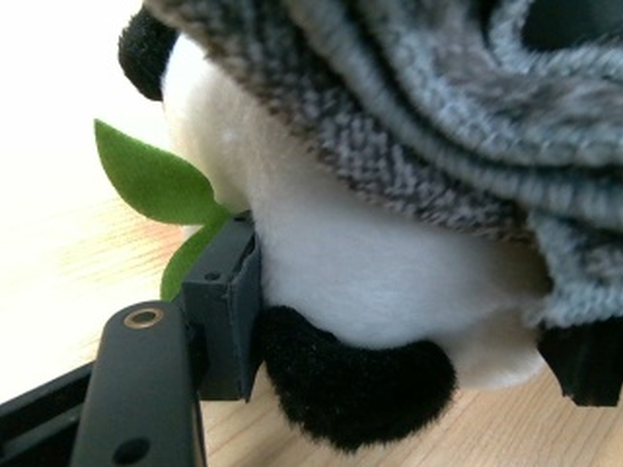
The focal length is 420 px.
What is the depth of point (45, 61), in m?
0.171
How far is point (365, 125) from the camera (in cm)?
6.5
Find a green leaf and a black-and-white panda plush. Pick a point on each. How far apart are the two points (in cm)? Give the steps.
Green leaf: pixel (160, 185), depth ≈ 10.1 cm
Black-and-white panda plush: pixel (398, 296), depth ≈ 8.8 cm
Difference across the image ≈ 6.1 cm
Depth difference = 10.1 - 8.8 = 1.3 cm
Straight-line distance = √(difference across the image² + depth difference²) = √(6.1² + 1.3²) = 6.2 cm
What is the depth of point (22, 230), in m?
0.129
